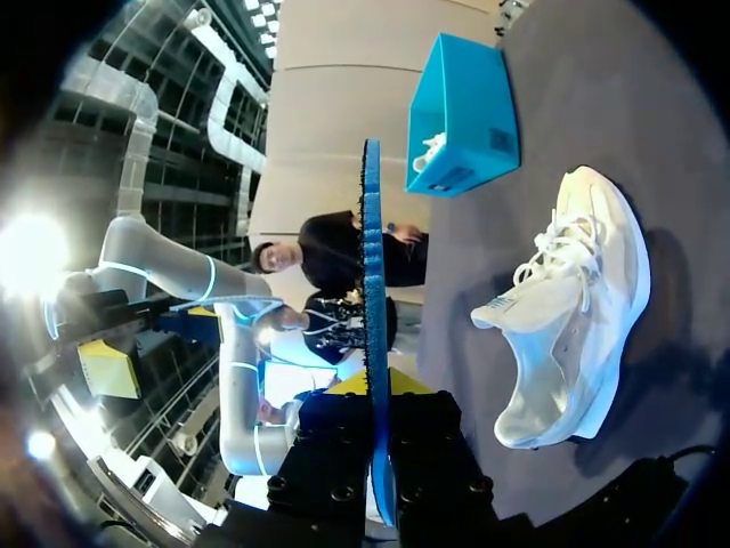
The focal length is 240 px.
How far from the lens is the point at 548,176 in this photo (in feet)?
0.861

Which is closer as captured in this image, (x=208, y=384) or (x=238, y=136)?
(x=238, y=136)

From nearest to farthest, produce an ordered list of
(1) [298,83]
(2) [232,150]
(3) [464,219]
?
(3) [464,219], (1) [298,83], (2) [232,150]

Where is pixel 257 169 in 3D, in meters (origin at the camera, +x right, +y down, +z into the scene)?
(-3.353, -3.007, 5.383)

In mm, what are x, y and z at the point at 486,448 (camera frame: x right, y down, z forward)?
(207, 328, 354)

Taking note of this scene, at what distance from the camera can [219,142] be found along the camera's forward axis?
151.25 inches

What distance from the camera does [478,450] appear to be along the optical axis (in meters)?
0.381

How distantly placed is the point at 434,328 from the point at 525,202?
561 millimetres

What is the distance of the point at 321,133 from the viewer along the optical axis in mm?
1564

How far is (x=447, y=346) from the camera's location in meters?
0.658

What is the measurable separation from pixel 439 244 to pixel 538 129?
547mm

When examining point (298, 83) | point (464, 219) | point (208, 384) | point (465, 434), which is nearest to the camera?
point (465, 434)

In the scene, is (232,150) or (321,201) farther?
(232,150)

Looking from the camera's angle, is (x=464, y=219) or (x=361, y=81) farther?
(x=361, y=81)

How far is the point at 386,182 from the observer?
66.96 inches

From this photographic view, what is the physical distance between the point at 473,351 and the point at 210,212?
21.308 ft

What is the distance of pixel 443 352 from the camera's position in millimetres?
686

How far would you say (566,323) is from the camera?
5.33 inches

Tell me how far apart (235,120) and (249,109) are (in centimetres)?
59.0

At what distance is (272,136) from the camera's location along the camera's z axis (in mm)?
1535

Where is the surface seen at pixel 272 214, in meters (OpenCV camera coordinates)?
(-0.815, -0.498, 1.618)

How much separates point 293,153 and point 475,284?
69.22 inches

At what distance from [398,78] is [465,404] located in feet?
6.737
